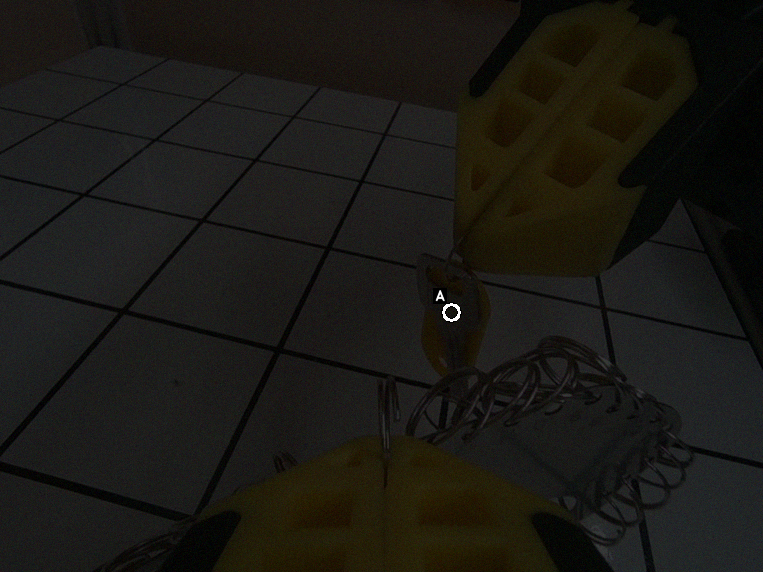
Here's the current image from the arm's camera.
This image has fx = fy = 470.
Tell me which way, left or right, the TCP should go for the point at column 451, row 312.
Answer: Right.
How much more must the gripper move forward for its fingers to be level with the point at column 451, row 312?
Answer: 4.6 centimetres.
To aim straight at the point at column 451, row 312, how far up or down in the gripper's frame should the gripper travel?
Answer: 0.8 centimetres up.
